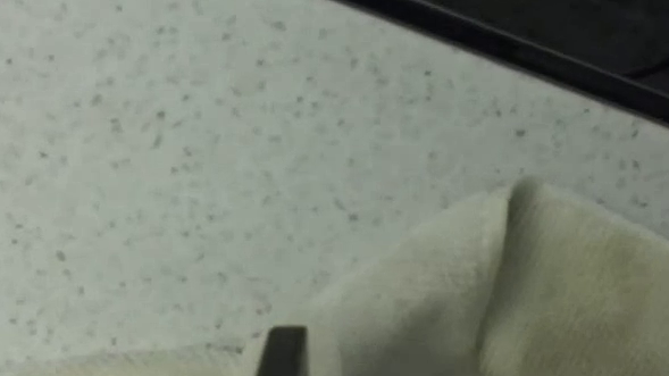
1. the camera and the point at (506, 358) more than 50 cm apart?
No.
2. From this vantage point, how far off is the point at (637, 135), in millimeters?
190 mm or so.
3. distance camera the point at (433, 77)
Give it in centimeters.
19.1 cm.
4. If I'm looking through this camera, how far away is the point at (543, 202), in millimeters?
Roughly 194 mm.
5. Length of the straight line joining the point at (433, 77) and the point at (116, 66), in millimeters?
Around 73 mm.
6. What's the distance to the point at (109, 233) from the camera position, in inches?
The point at (109, 233) sits about 8.1 in away.
